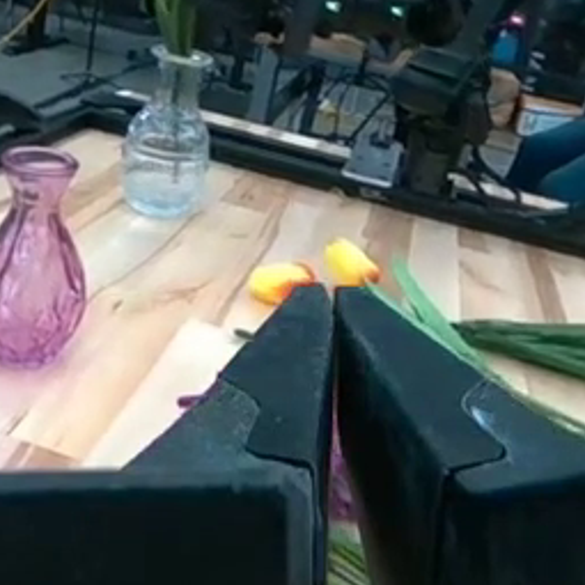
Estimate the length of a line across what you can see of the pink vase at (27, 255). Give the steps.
Physical span ≈ 11.3 cm
Edge pixels: (27, 147), (27, 365)
Span in pixels = 365 − 147 = 218 px
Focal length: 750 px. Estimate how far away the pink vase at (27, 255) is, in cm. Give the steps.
Depth = focal length × physical span / span in pixels = 750 × 11.3 / 218 = 38.9 cm
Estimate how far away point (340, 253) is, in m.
0.537
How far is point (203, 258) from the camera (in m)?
0.560
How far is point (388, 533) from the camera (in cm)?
7.6
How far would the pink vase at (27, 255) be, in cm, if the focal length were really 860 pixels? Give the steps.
Depth = focal length × physical span / span in pixels = 860 × 11.3 / 218 = 44.6 cm
